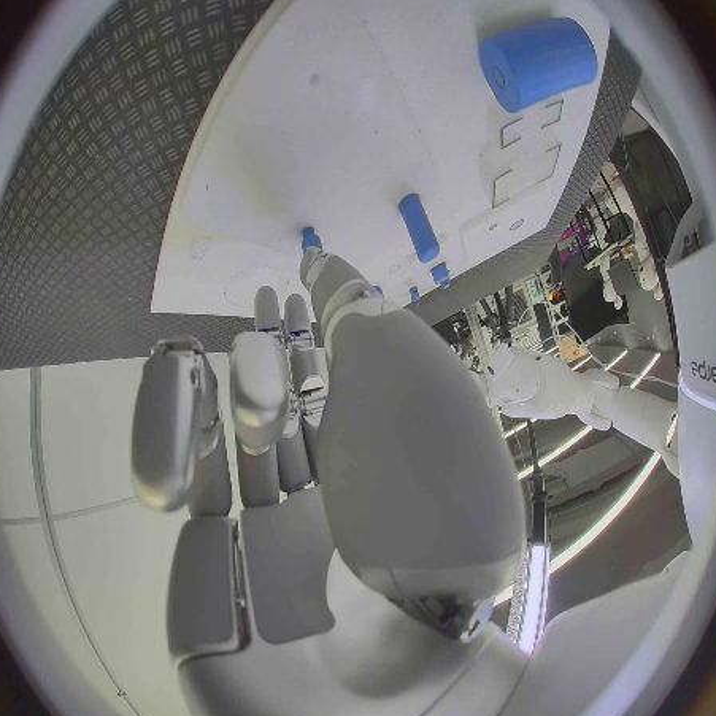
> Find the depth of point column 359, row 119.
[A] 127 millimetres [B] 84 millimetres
[B] 84 millimetres
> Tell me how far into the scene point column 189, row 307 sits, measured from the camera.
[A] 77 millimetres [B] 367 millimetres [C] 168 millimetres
[C] 168 millimetres
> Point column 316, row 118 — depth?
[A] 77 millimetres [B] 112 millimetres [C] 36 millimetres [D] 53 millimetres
[A] 77 millimetres
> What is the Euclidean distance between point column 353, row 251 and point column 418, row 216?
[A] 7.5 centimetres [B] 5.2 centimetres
[A] 7.5 centimetres
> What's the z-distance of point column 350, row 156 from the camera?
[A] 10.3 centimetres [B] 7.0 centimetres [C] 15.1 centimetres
[A] 10.3 centimetres
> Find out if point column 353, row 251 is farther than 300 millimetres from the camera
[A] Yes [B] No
[B] No
